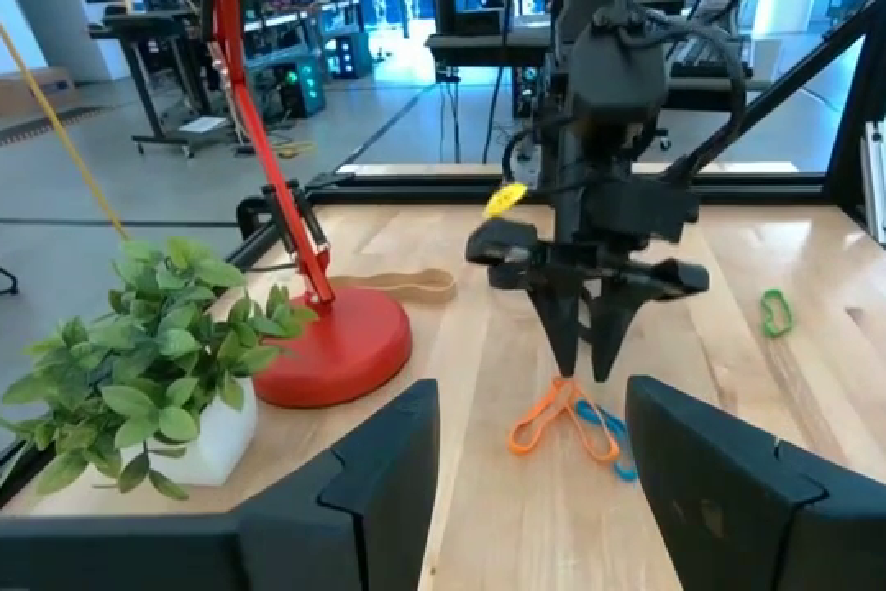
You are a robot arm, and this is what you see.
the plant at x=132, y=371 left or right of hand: left
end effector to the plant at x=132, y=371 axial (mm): 154
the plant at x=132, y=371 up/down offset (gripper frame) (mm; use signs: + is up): -76
